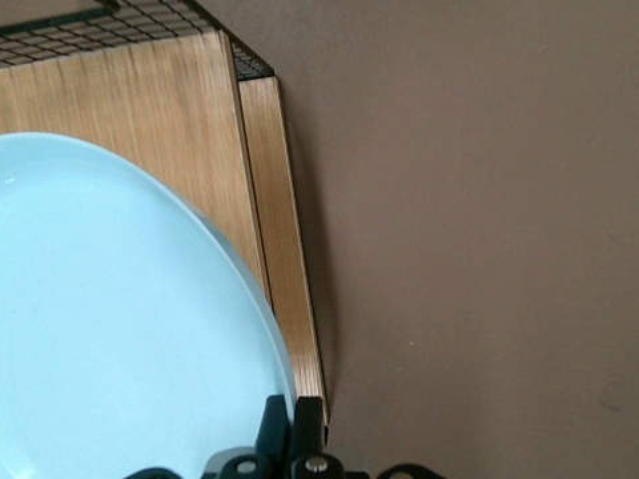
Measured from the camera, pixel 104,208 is 7.1 in away.
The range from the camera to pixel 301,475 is 4.4 in.
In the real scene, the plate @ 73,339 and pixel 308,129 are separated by 10.2 in, point to point.
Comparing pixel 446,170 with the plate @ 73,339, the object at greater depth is pixel 446,170.
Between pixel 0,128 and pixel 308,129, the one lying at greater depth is pixel 308,129.
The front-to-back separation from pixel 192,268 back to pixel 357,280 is 9.8 in.
